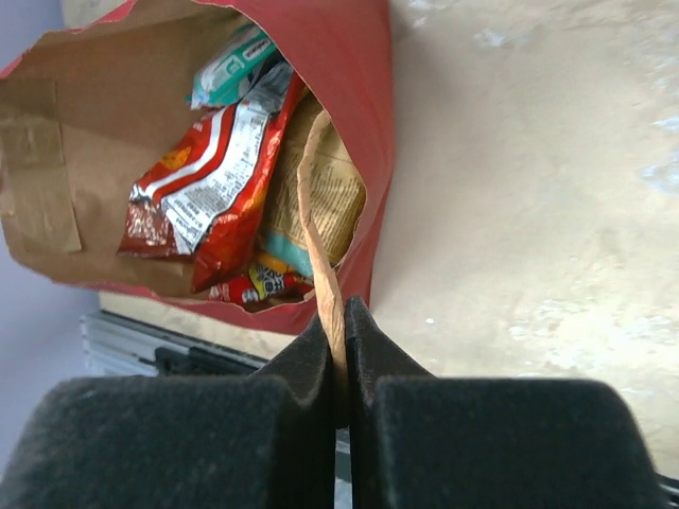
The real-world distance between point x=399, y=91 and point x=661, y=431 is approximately 14.6 inches.
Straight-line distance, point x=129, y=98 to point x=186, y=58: 2.4 inches.
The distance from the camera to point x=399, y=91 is 15.3 inches.
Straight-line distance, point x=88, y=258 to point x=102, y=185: 2.7 inches.
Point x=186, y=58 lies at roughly 14.3 inches from the camera.
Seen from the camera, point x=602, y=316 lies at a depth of 13.6 inches.
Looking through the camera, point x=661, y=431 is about 13.4 inches away.
